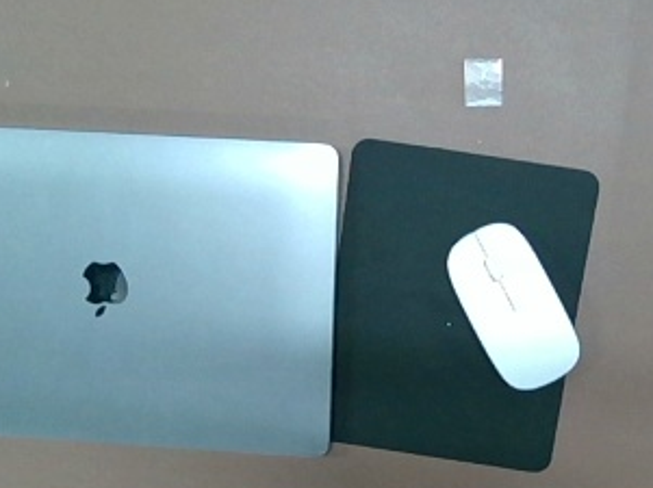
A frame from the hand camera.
the white mouse est. width (centimetres):
5.7
measured depth of the white mouse (centimetres):
53.8
the white mouse size along longest axis (centimetres):
10.8
